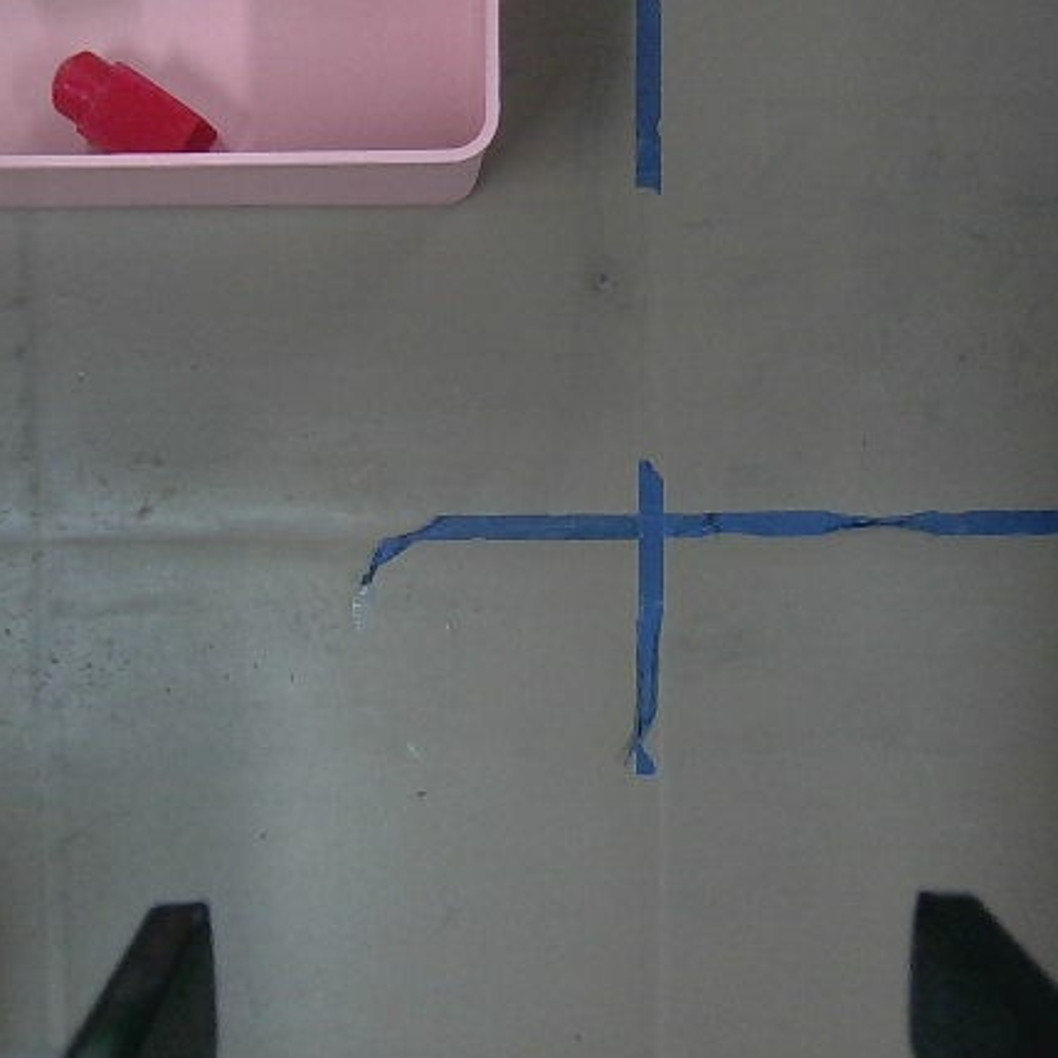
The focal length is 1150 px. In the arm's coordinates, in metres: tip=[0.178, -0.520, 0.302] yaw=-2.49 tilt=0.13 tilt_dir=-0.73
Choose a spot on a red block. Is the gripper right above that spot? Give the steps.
Red block: pixel (117, 104)
Going straight down, the gripper lands at: (524, 667)
Gap right in the image: about -0.148 m
Gap up in the image: about 0.221 m
Image right, in the arm's axes = (cos(yaw), sin(yaw)) = (cos(-2.49), sin(-2.49)) = (-0.795, -0.606)
Image up, in the arm's axes = (-sin(yaw), cos(yaw)) = (0.606, -0.795)
Move = gap right * image right + gap up * image up = -0.148 * (-0.795, -0.606) + 0.221 * (0.606, -0.795) = (0.252, -0.086) m
Target = tip + move = (0.178, -0.520) + (0.252, -0.086) = (0.430, -0.606) m
Length of the move = sqrt(0.252^2 + (-0.086)^2) = 0.266 m
Lined up (within 0.02 m)? 0.266 >= 0.02, so no
